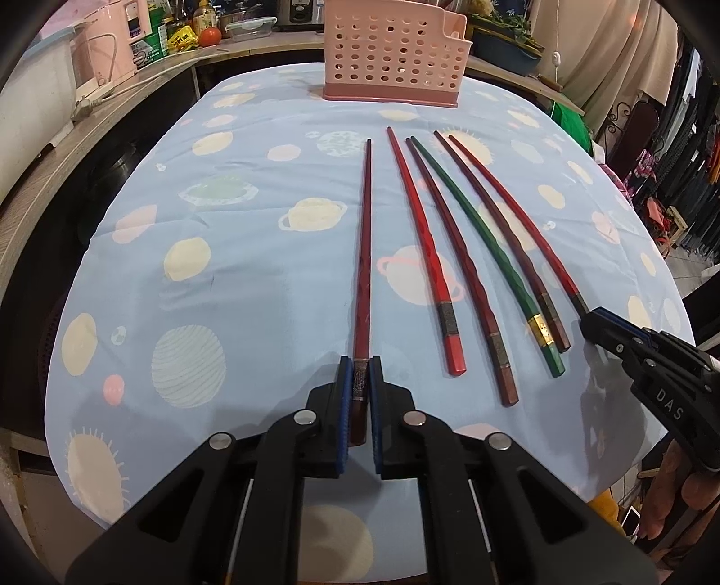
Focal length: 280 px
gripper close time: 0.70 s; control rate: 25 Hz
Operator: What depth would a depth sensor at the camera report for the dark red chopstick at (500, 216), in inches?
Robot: 7.3 in
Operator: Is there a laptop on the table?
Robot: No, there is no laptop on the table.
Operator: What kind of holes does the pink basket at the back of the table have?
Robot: Rows of small rounded holes
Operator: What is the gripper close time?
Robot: The gripper close time is 0.70 s.
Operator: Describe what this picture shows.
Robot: A gripper reaches over a cloth-covered table where several chopsticks are laid out in front of a pink basket, with another gripper at the right.
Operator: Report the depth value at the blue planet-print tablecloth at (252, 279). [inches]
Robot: 5.8 in
